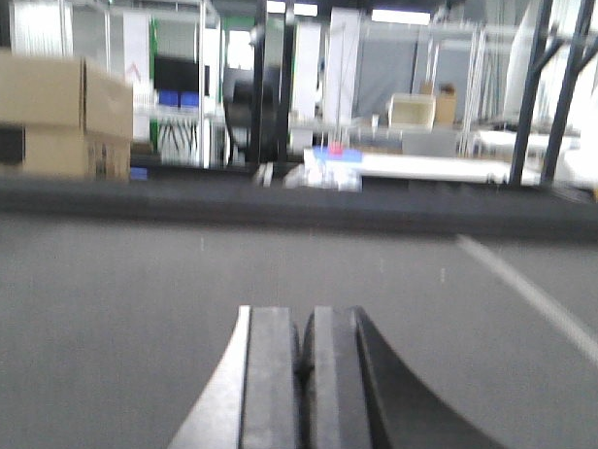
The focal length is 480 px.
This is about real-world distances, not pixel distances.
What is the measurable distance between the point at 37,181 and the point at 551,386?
0.888 meters

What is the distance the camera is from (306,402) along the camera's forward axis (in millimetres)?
88

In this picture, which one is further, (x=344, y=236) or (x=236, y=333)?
(x=344, y=236)

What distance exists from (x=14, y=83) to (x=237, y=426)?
0.980m

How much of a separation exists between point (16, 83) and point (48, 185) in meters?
0.189

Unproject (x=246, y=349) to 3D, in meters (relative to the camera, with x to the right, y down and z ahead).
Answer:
(-0.011, 0.026, 0.099)

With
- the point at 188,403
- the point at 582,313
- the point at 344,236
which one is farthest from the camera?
the point at 344,236

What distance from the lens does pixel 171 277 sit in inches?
26.84

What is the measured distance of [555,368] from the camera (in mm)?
503

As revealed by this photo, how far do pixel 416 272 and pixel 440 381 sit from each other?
0.988 feet

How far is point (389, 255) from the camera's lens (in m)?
0.835

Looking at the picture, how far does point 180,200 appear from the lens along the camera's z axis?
3.046 feet

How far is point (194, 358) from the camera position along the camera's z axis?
48.4 centimetres

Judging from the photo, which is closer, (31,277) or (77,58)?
(31,277)

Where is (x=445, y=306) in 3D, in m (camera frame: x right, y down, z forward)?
(0.193, 0.108, 0.640)

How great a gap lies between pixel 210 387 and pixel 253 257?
0.693 meters

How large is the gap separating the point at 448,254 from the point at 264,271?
1.144ft

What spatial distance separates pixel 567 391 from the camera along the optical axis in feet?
1.525

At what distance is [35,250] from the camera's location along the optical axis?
754mm

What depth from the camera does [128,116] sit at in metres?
1.136

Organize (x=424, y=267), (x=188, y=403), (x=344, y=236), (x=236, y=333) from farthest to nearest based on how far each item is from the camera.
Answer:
(x=344, y=236) → (x=424, y=267) → (x=188, y=403) → (x=236, y=333)

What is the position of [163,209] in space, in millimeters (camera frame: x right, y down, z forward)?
(-263, -29, 938)

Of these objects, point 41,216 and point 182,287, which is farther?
point 41,216
